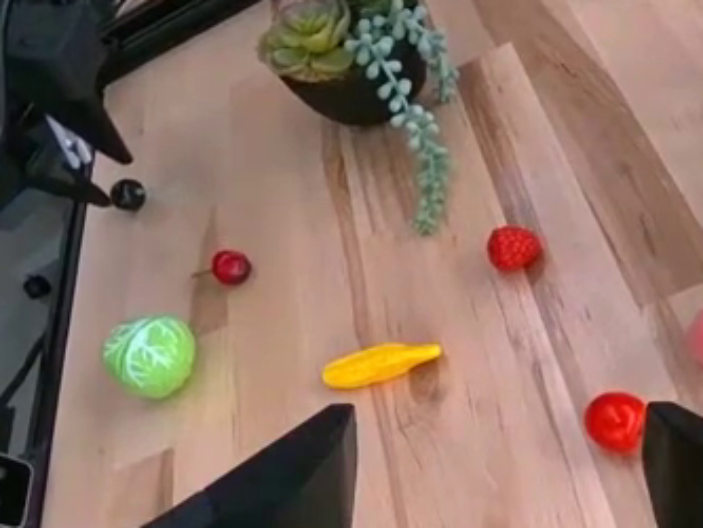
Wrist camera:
The small red berry at pixel <511, 246> lies to the gripper's right.
Distance from the claw tips to the red tomato at pixel <615, 410> is estimated at 18.5 centimeters.
The along-axis distance from the fingertips to the small red berry at pixel <511, 246> works out to 24.1 centimeters.
